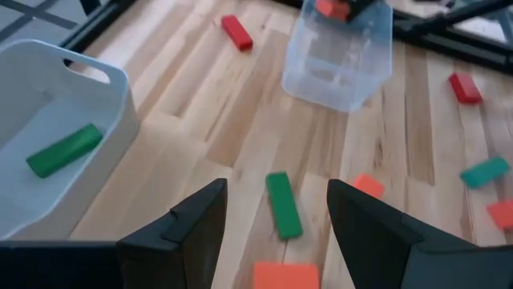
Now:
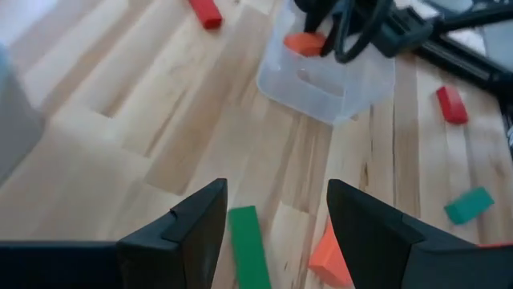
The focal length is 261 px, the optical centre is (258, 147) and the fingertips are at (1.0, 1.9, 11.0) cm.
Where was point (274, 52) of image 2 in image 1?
[294, 60]
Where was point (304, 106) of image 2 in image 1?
[322, 99]
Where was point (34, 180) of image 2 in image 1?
[136, 160]
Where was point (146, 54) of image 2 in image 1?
[199, 73]
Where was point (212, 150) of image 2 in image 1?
[252, 136]
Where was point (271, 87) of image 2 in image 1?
[294, 87]
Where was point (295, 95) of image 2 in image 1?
[313, 92]
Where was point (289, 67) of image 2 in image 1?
[305, 69]
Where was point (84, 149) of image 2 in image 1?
[165, 140]
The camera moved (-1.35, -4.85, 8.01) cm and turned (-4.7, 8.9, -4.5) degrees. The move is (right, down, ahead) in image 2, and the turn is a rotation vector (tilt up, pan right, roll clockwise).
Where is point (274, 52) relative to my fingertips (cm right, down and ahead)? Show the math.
In image 1: (294, 60)
Lens distortion: small, but the shift is too small to rely on once the turn is undone
Estimated depth ≈ 26.6 cm
Right of the camera = (x − centre x) × depth / focal length = (274 − 258) × 26.6 / 261 = 1.6 cm
Down from the camera = (y − centre y) × depth / focal length = (52 − 147) × 26.6 / 261 = -9.7 cm
Offset = (right, down, depth) − fingertips = (1.6, -9.7, 26.6) − (1.0, 1.9, 11.0) = (0.6, -11.6, 15.6) cm
Between the fingers? no
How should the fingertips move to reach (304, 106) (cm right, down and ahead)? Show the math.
In image 1: (322, 99)
Lens distortion: small
Corrected for the turn = (322, 99) rotated by (4.7, -8.9, 4.5) degrees = (285, 82)
Disparity in y = 82 − 106 = -24 px
Pixels from centre = 82 − 147 = -65 px
Depth = (focal length × move down − pixels from centre × move ahead) / disparity = (261 × (-4.85) − (-65) × 8.01) / (-24) = (-1265.85 − (-520.65)) / (-24) = -745.2 / (-24) = 31.1 cm
Right of the camera = (x − centre x) × depth / focal length = (304 − 258) × 31.1 / 261 = 5.5 cm
Down from the camera = (y − centre y) × depth / focal length = (106 − 147) × 31.1 / 261 = -4.9 cm
Offset = (right, down, depth) − fingertips = (5.5, -4.9, 31.1) − (1.0, 1.9, 11.0) = (4.5, -6.8, 20.1) cm
Between the fingers? no
